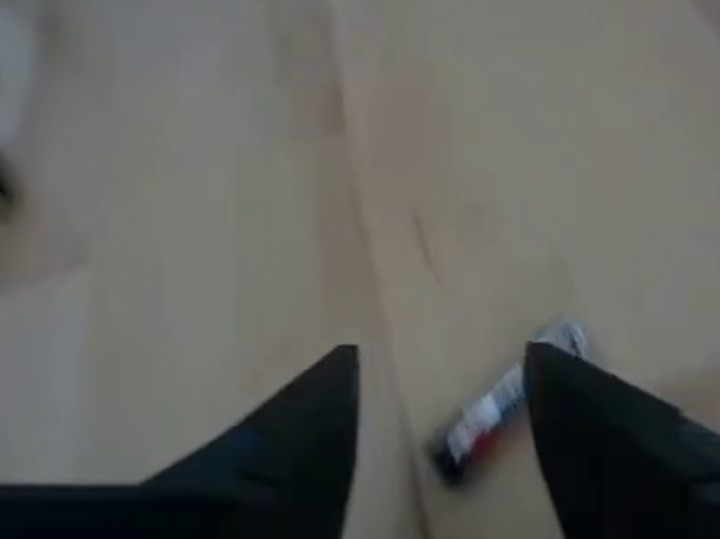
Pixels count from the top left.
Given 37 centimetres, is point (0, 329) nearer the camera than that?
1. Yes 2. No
1. Yes
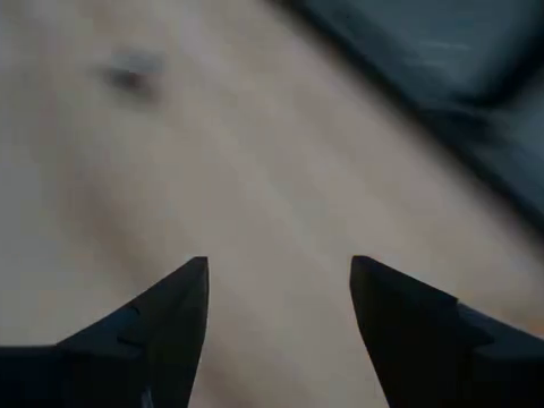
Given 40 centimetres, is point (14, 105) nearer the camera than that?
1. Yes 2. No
1. Yes
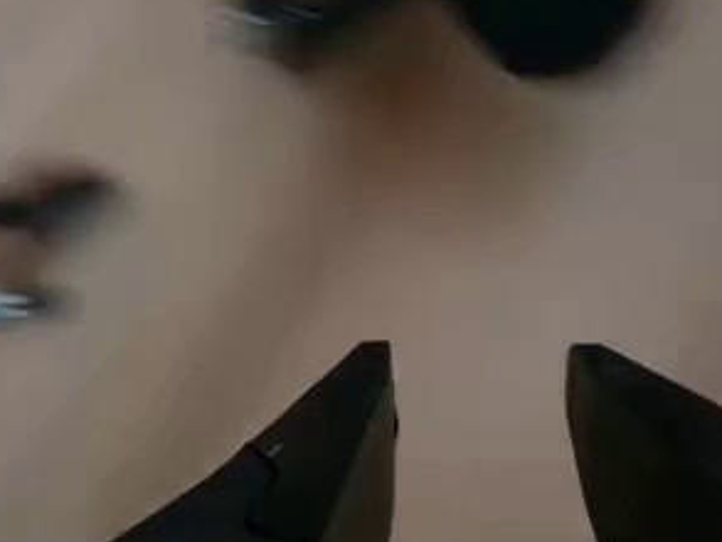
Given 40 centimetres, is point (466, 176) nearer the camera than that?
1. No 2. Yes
2. Yes
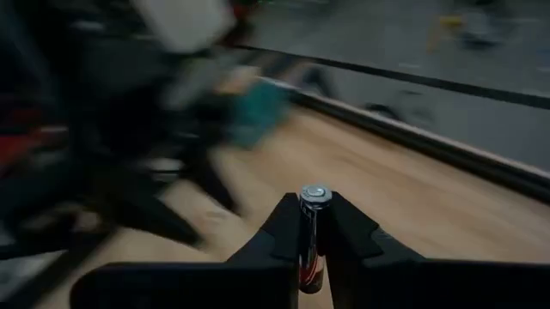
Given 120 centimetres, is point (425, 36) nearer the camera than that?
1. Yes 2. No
2. No
